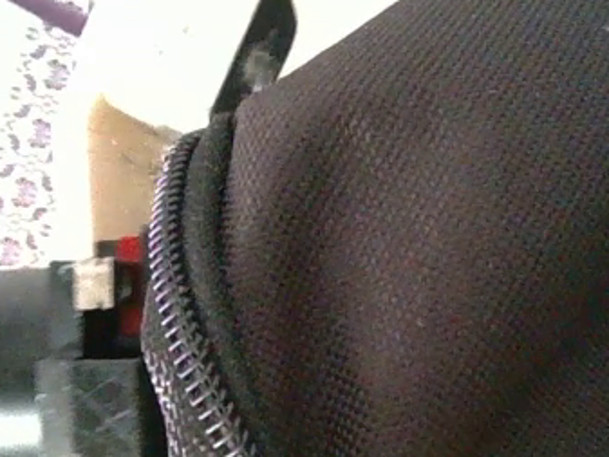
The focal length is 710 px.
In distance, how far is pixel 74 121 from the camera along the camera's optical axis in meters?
0.155

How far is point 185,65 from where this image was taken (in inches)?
6.07

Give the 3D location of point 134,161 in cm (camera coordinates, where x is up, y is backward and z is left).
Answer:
(1.4, -16.4, 3.7)

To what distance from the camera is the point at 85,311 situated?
0.128 meters

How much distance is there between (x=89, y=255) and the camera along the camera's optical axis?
15.0 cm

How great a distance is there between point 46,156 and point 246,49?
0.623 meters

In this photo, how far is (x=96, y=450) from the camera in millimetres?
119

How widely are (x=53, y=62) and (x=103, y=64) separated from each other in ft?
2.062

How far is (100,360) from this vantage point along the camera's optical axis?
0.399 ft

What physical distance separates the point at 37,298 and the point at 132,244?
27mm

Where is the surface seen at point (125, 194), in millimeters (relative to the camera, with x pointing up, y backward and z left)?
(7, -161, 39)

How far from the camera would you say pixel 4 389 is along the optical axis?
14.2cm

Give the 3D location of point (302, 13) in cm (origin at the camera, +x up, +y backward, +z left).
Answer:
(22.0, -76.6, 0.0)

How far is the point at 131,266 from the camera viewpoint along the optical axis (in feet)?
0.444

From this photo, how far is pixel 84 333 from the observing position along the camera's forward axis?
0.127 metres
